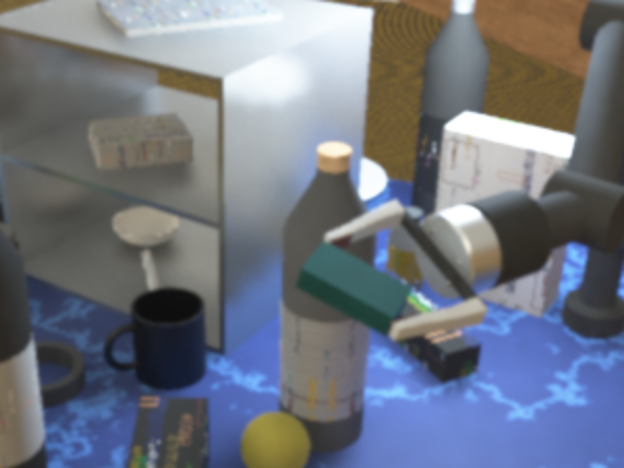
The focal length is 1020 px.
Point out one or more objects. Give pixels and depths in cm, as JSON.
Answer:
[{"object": "box", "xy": [139, 141], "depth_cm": 120.6}, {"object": "book", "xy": [187, 11], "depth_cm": 119.2}, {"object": "mug", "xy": [164, 346], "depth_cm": 108.2}]

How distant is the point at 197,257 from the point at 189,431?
0.46 m

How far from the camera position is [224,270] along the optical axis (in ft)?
3.67

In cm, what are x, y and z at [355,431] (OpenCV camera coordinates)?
(4.4, 20.1, 103.6)

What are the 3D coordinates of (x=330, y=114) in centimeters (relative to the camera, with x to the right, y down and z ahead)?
(2.2, -14.2, 123.4)

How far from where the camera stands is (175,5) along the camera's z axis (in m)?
1.21

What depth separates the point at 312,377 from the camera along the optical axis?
987 mm

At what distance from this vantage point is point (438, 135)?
4.759 feet

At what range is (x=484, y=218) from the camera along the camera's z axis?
2.591 feet

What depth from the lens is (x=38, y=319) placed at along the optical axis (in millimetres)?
1226

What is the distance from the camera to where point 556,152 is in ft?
3.89

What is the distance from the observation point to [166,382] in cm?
110.3

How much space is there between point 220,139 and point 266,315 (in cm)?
26.8
